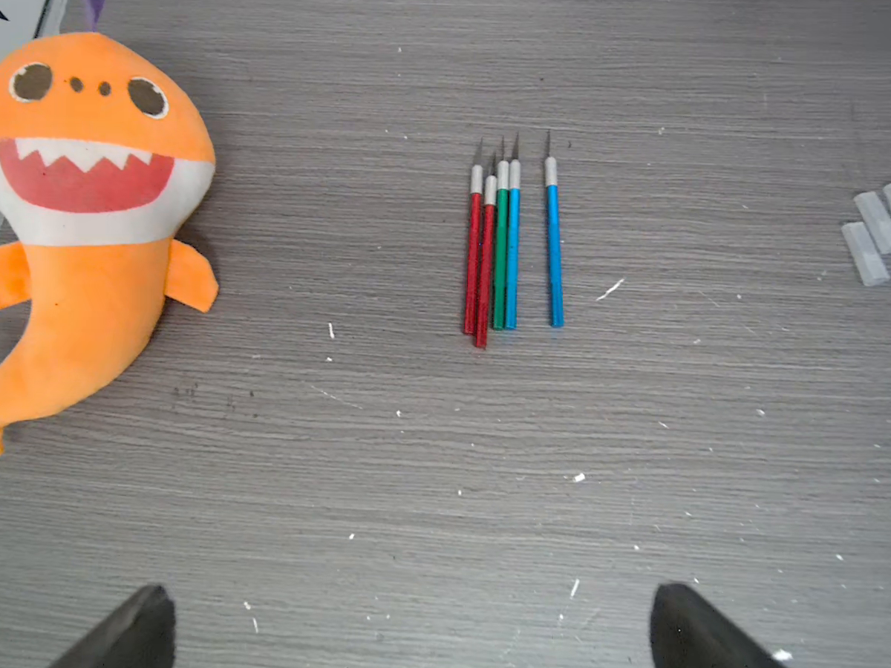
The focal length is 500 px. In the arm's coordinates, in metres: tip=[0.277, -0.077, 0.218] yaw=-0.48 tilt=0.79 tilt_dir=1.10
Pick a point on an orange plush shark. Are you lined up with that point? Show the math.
Orange plush shark: at (77, 216)
Spot straight below the gripper: (409, 548)
Offset right in the picture ≈ -0.178 m
Offset up in the picture ≈ 0.161 m
Picture right, in the arm's axes = (cos(yaw), sin(yaw)) = (cos(-0.48), sin(-0.48)) = (0.887, -0.462)
Picture up, in the arm's axes = (-sin(yaw), cos(yaw)) = (0.462, 0.887)
Move = offset right * picture right + offset up * picture up = -0.178 * (0.887, -0.462) + 0.161 * (0.462, 0.887) = (-0.084, 0.225) m
New position = tip + move = (0.277, -0.077) + (-0.084, 0.225) = (0.193, 0.148) m
Distance to move = sqrt((-0.084)^2 + 0.225^2) = 0.240 m
Lined up (within 0.02 m)? 0.240 >= 0.02, so no
